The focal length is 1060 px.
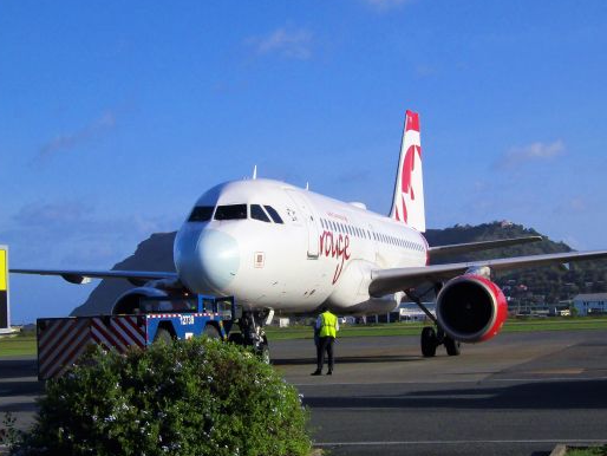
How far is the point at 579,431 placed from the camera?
1120 centimetres

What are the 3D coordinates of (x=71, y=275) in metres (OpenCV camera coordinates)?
(-6.20, 1.28, 28.17)

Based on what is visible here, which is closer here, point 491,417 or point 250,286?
point 491,417

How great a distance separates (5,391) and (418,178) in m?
22.7

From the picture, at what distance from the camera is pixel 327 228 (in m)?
23.4

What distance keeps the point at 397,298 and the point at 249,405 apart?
19520 mm

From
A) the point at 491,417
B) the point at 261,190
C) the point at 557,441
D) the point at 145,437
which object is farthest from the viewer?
the point at 261,190

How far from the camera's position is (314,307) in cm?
2394

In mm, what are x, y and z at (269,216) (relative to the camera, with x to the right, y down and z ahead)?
(-661, -220, 20758)

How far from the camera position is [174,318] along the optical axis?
18349mm

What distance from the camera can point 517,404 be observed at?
1411cm

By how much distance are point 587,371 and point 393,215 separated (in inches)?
664

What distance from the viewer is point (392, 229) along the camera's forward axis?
30.5 meters

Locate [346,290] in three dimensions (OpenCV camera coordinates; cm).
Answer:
(100, 144, 2463)

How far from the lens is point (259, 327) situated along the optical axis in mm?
21856

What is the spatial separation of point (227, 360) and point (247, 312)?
11668 mm

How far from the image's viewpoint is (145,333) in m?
17.5

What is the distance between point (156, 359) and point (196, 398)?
0.65 m

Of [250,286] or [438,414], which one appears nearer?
[438,414]

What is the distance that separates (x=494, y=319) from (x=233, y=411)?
1418 centimetres

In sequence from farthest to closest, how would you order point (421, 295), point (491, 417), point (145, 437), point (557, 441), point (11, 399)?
point (421, 295)
point (11, 399)
point (491, 417)
point (557, 441)
point (145, 437)

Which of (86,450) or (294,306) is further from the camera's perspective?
(294,306)

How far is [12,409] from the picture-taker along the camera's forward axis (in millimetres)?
15762
